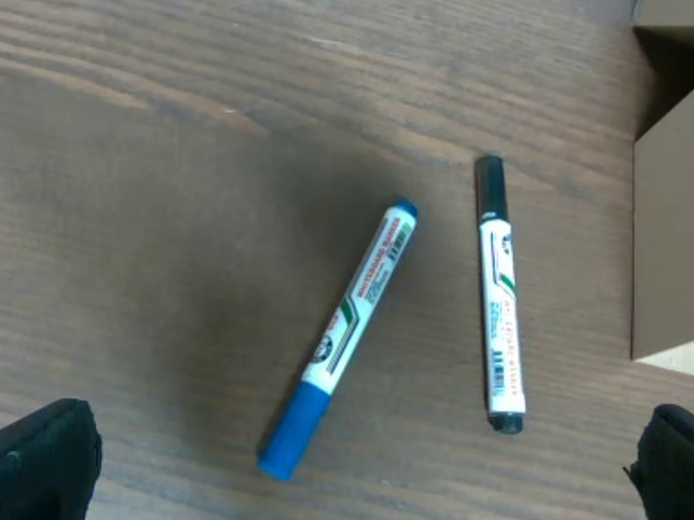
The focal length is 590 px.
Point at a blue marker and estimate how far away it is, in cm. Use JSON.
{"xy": [294, 432], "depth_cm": 24.2}
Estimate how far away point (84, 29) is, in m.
0.32
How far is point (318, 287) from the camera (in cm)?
28.2
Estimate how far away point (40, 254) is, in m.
0.27
